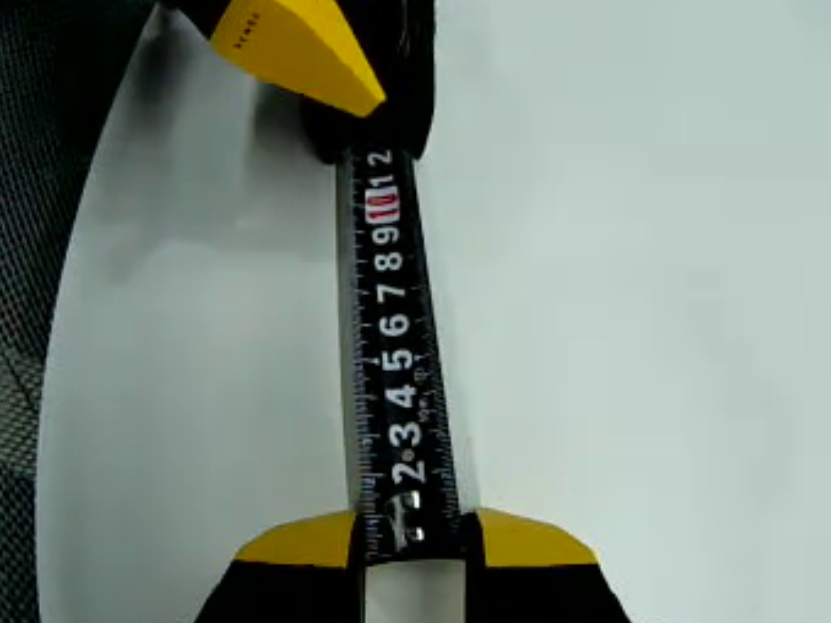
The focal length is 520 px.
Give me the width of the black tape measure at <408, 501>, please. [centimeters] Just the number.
2.3

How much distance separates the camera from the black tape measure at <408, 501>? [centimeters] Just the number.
10.9

